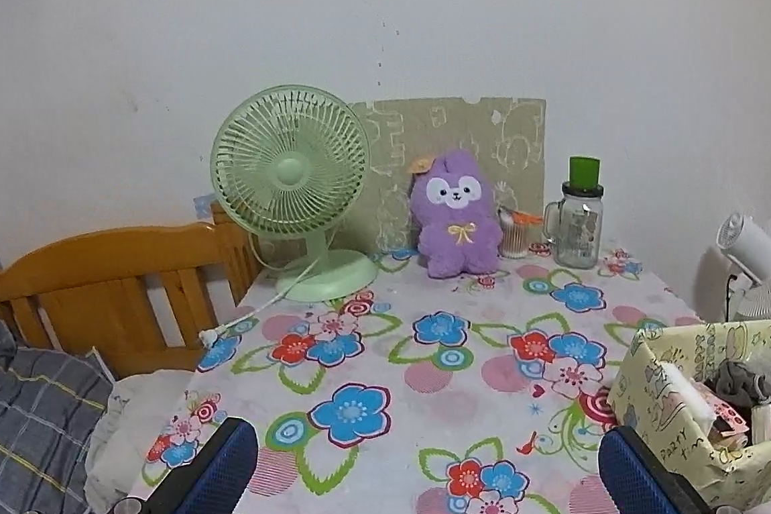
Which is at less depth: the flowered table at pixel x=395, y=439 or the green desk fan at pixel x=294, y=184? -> The flowered table is in front.
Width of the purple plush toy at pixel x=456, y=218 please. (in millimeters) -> I'd estimate 139 millimeters.
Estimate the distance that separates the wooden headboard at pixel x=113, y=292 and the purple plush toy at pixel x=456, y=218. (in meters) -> Roughly 0.764 meters in a straight line.
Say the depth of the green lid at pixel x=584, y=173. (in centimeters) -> I'd say 61.1 centimeters.
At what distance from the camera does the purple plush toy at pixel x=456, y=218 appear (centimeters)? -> Depth: 64.8 centimeters.
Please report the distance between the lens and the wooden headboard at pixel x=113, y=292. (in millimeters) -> Around 735 millimeters.
